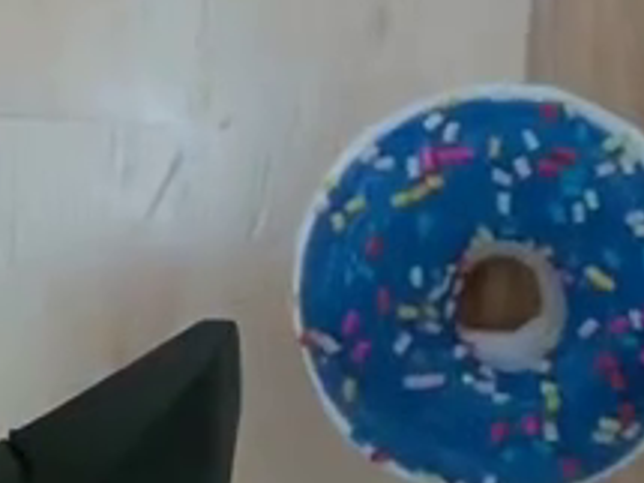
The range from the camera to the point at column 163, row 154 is five inches.
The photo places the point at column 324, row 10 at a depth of five inches.
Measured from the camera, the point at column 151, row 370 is four inches away.
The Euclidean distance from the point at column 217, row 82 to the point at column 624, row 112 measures two inches.
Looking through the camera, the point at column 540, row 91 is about five inches away.
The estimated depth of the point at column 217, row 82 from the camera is five inches.
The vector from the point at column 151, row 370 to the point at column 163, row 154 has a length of two inches.
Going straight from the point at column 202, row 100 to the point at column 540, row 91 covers two inches.
